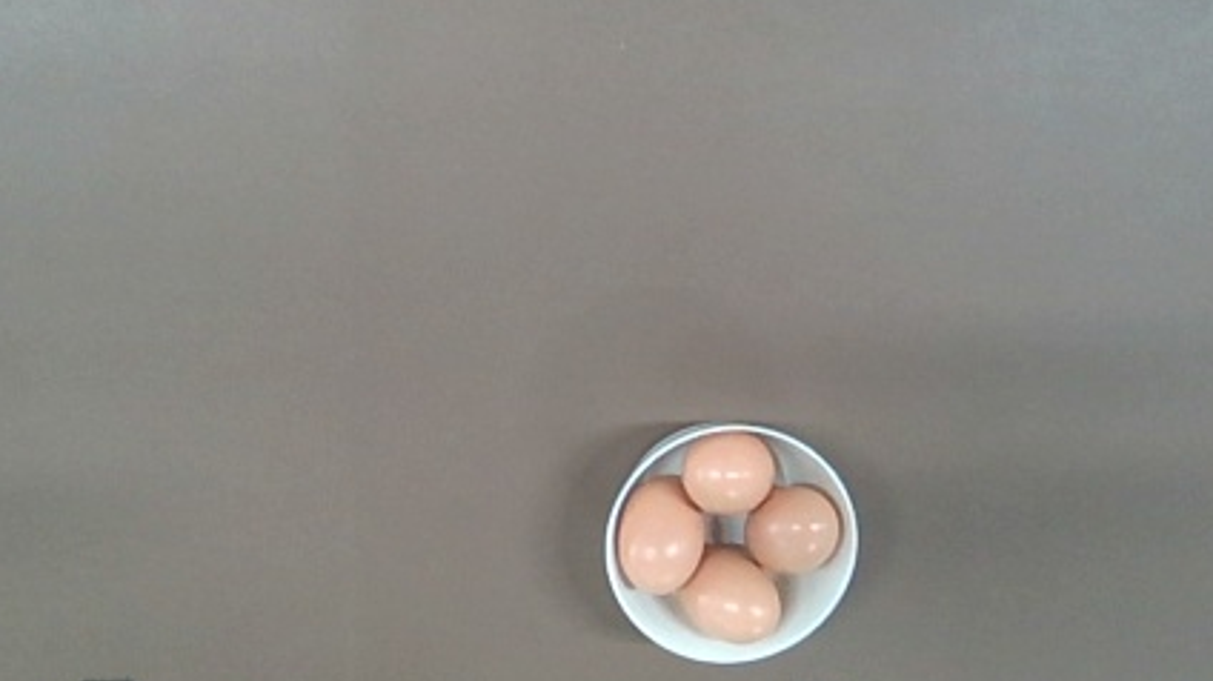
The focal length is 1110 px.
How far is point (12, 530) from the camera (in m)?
0.560
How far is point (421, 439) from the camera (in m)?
0.554
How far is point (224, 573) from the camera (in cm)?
56.6
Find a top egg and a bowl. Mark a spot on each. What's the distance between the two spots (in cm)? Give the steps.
Top egg: pixel (730, 462), depth: about 50.5 cm
Bowl: pixel (808, 599), depth: about 54.1 cm
Gap in the image plane: about 8.5 cm
Depth gap = 54.1 - 50.5 = 3.6 cm
Distance = sqrt(gap in the image plane^2 + depth gap^2) = sqrt(8.5^2 + 3.6^2) = 9.2 cm
